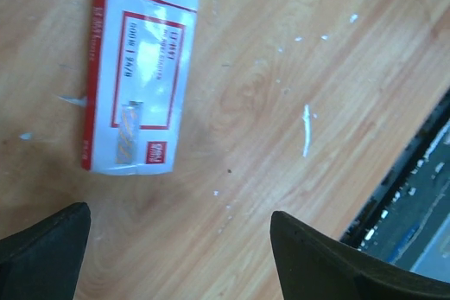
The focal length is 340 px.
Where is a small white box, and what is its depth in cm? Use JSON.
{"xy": [143, 22], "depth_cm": 12.5}
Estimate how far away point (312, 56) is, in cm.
19.3
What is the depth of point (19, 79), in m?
0.123
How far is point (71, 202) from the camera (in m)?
0.148
